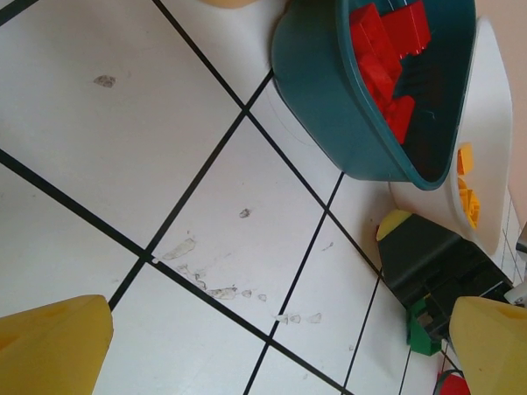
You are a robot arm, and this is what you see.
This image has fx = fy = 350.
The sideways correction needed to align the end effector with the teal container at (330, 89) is 2.8 cm right.
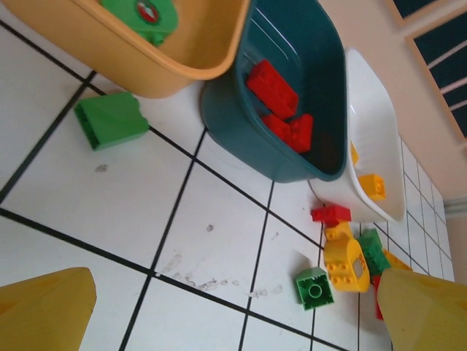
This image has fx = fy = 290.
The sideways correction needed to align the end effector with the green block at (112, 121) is 8.3 cm left.
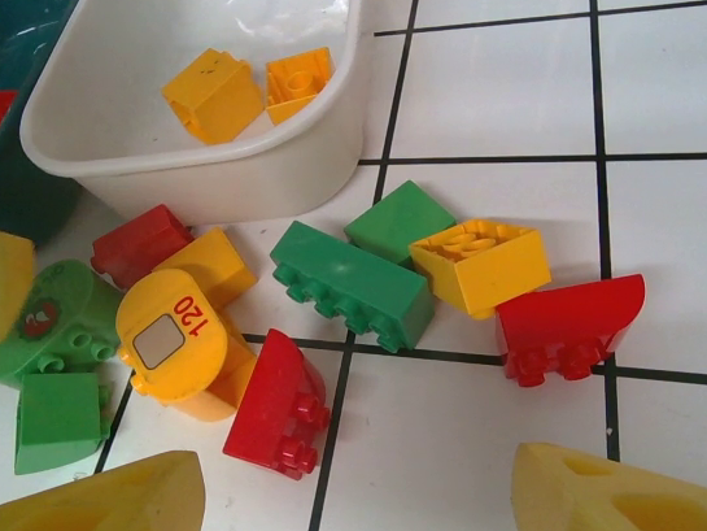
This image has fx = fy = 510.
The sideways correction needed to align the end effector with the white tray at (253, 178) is 4.0 cm left.
